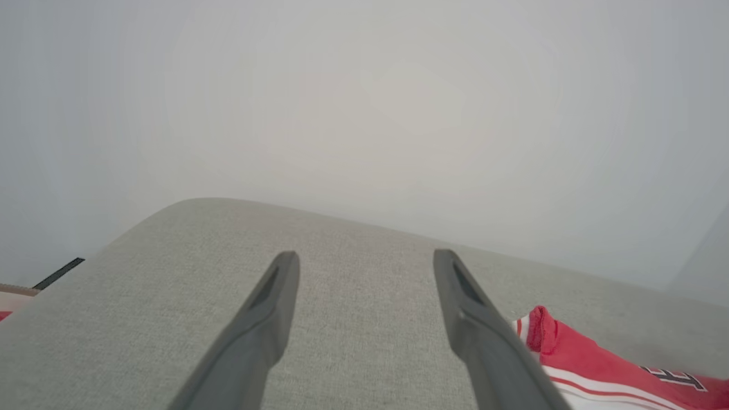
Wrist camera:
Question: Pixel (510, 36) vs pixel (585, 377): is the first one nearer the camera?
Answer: no

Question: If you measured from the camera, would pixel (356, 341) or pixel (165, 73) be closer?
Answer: pixel (356, 341)

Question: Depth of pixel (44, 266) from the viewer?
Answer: about 74.6 centimetres

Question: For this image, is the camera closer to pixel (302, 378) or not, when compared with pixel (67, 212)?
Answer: yes

